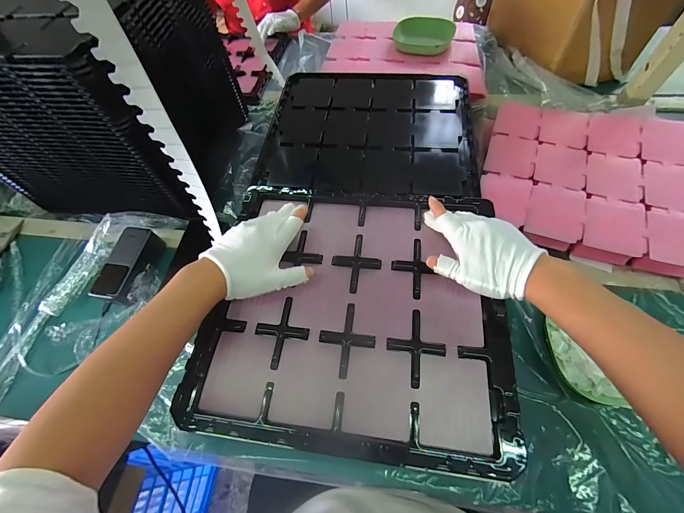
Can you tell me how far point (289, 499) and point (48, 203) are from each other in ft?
2.56

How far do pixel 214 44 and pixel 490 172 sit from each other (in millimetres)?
578

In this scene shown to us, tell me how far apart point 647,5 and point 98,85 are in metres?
0.98

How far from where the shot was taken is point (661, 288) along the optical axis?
0.46m

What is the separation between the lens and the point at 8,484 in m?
0.22

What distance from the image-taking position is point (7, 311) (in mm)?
528

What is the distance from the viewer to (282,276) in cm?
37.3

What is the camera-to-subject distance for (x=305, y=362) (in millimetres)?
356

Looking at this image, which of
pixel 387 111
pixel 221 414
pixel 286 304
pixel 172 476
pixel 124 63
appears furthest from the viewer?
pixel 172 476

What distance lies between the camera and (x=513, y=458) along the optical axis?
0.29 m

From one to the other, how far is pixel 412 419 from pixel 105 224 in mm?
595

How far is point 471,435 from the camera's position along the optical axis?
0.31 m

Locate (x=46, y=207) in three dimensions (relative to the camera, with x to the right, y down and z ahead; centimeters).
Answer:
(-65.1, -10.8, 66.5)

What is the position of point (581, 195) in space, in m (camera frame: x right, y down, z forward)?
(0.392, -0.100, 0.494)

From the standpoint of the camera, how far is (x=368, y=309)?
1.247ft

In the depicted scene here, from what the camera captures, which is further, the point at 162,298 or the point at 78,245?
the point at 78,245

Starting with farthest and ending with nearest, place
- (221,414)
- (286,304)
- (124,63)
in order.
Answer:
1. (286,304)
2. (221,414)
3. (124,63)

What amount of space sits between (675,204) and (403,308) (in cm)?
47.3

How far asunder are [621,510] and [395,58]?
0.88 meters

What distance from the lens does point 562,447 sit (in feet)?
1.25

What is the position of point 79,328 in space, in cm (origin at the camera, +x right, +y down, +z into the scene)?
(-40.0, 10.9, 46.1)

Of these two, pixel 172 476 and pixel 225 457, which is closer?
pixel 225 457

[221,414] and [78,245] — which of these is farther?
[78,245]
